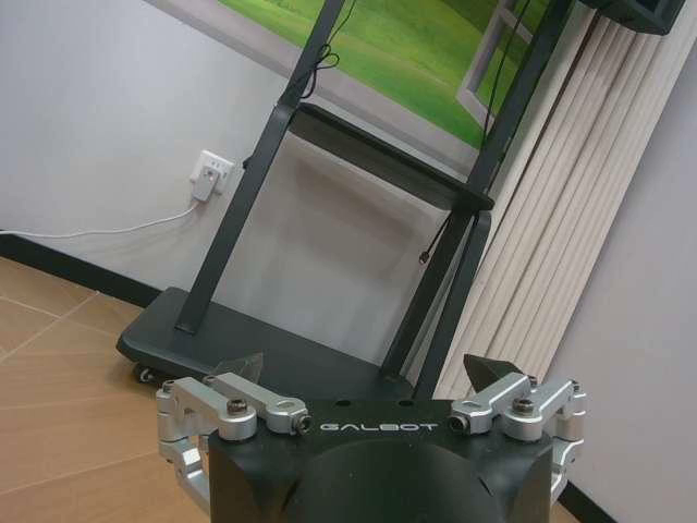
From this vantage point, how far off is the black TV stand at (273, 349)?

94.8 centimetres

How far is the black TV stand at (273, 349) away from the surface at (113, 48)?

78.8 centimetres

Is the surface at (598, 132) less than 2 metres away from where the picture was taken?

yes

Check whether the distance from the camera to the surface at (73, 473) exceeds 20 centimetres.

yes

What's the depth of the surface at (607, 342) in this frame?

111.2 centimetres

